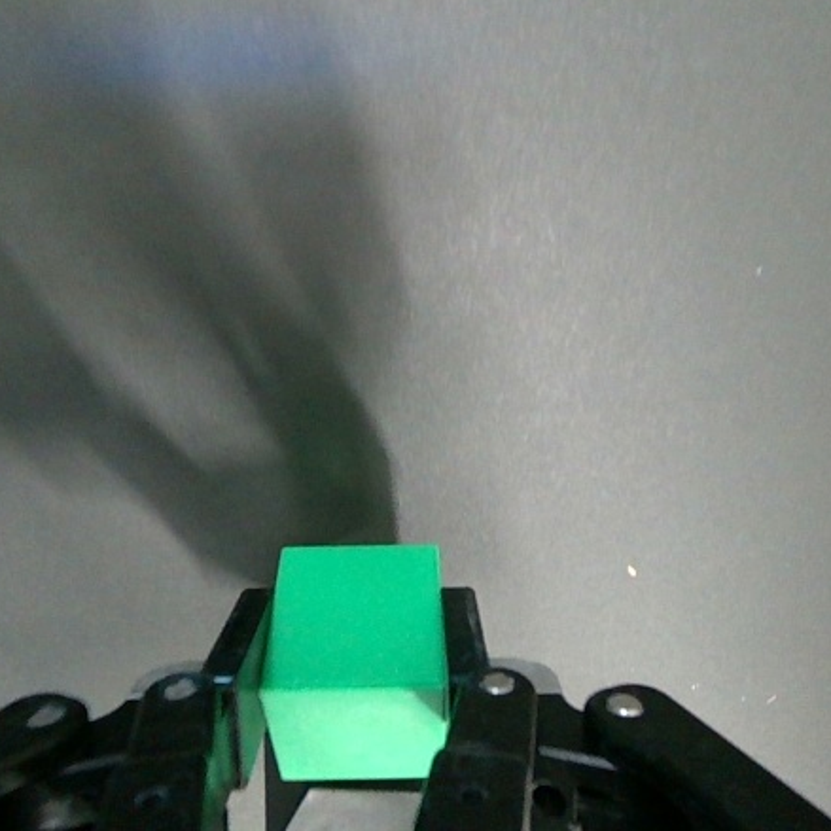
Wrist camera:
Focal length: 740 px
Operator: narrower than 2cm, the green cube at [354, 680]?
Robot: No.
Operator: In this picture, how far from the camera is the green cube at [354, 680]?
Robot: Approximately 129mm.
